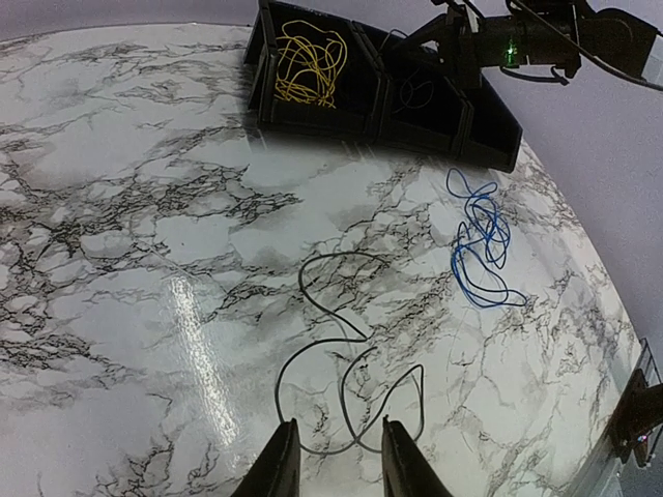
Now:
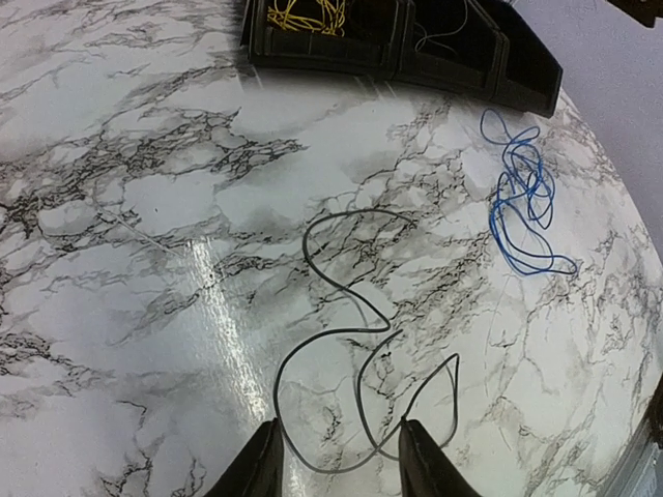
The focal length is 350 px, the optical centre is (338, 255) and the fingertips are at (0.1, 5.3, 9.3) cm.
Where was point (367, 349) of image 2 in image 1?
[348, 361]
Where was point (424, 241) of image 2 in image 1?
[395, 278]
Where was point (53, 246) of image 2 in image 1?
[94, 266]
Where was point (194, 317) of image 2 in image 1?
[212, 330]
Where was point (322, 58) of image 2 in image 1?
[316, 126]
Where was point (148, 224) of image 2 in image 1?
[176, 254]
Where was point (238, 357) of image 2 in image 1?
[247, 363]
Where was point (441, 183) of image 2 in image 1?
[411, 232]
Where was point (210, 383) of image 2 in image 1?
[224, 382]
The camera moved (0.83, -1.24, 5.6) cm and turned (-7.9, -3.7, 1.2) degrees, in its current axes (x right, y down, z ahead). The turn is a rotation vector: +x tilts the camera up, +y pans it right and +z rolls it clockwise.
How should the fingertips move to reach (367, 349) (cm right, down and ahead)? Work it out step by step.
In image 1: (348, 361)
Lens distortion: small
Without the rotation = (348, 361) rotated by (7.9, 3.7, -1.2) degrees = (372, 310)
Disparity in y = 310 - 349 = -39 px
Pixels from centre = 310 - 255 = 55 px
Depth = (focal length · move down - pixels from centre · move ahead) / disparity = (350 · (-1.24) - 55 · 5.6) / (-39) = (-434 - 308) / (-39) = -742 / (-39) = 19.0 cm
Right of the camera = (x - centre x) · depth / focal length = (367 - 338) · 19.0 / 350 = 1.6 cm
Down from the camera = (y - centre y) · depth / focal length = (349 - 255) · 19.0 / 350 = 5.1 cm
Offset = (right, down, depth) - fingertips = (1.6, 5.1, 19.0) - (0.1, 5.3, 9.3) = (1.5, -0.2, 9.7) cm
Would the fingertips close on that exact spot? no
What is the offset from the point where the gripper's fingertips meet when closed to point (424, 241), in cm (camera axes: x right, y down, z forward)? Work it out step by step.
In image 1: (395, 278)
Lens distortion: too large to triangulate
Depth ≈ 24.1 cm
Right of the camera ≈ 6.1 cm
Down from the camera ≈ -1.0 cm
Offset = (right, down, depth) - fingertips = (6.1, -1.0, 24.1) - (0.1, 5.3, 9.3) = (6.0, -6.3, 14.8) cm
Would the fingertips close on that exact spot? no
